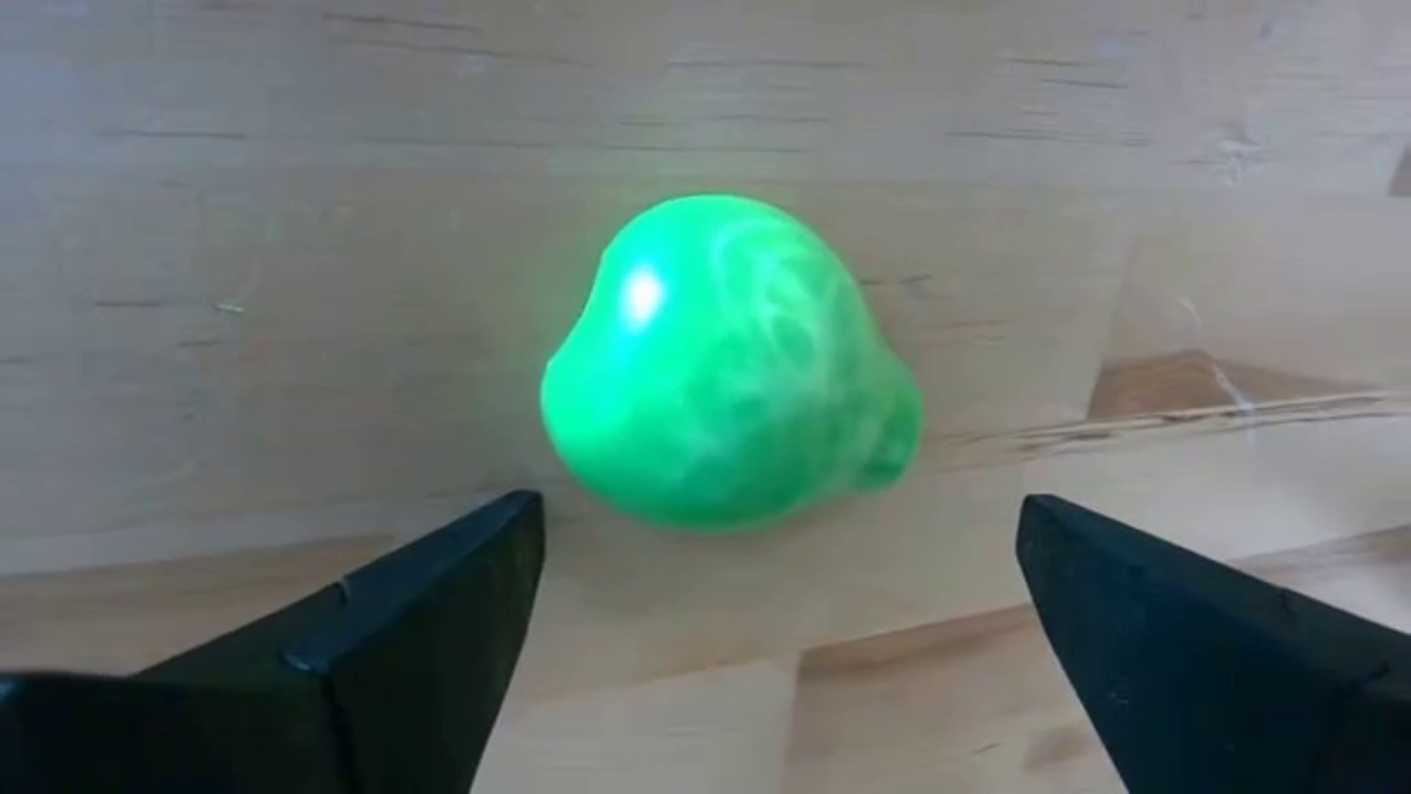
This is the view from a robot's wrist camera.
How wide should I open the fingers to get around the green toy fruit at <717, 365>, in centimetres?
roughly 4.5 centimeters
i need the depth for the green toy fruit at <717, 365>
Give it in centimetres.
That's 8.3 centimeters.
